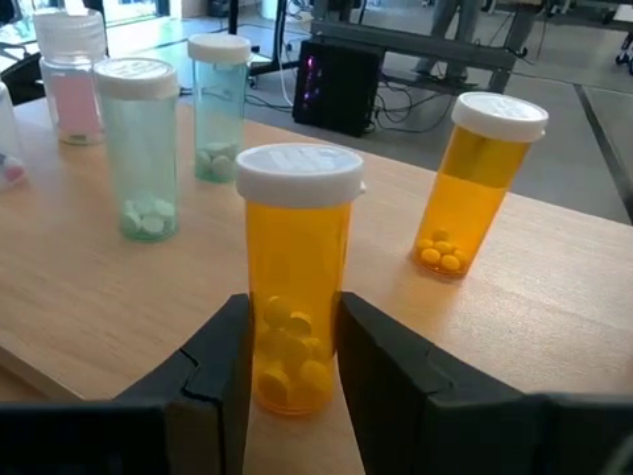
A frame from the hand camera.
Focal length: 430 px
Quick one: is the teal bottle under 4.9 centimetres wide?
yes

Need the teal bottle's length.
Probably 6.5 centimetres.

Not the pixel distance, the real one: how far is the shelf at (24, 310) from the teal bottle at (143, 151)?
Estimated: 6.3 centimetres.

closer one? the orange pill bottle / the shelf
Looks like the orange pill bottle.

